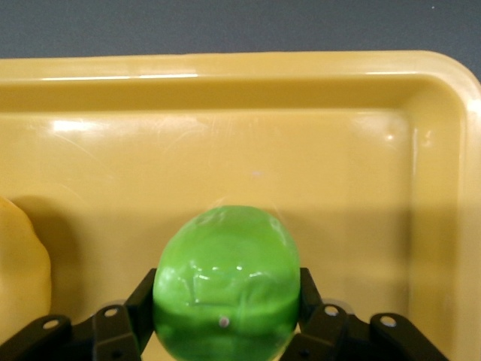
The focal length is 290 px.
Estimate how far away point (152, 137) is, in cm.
18.4
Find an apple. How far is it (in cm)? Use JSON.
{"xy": [226, 280], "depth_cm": 11.3}
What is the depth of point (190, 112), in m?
0.182
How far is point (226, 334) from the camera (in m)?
0.111
